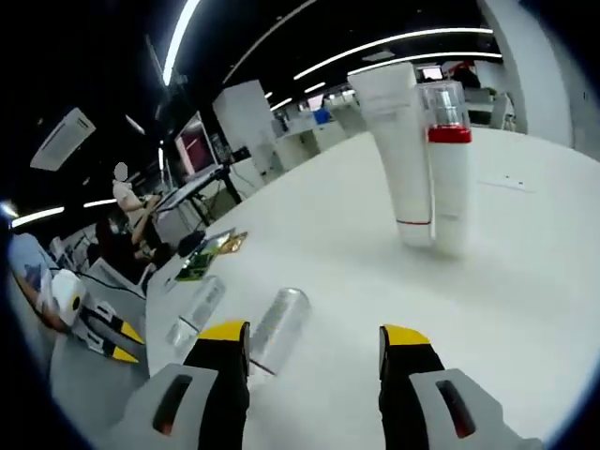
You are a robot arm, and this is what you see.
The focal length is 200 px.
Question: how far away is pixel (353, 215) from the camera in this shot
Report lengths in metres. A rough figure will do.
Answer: 0.31 m

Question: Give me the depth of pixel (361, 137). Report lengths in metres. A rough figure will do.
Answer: 0.85 m

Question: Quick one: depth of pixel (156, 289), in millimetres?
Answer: 356 mm

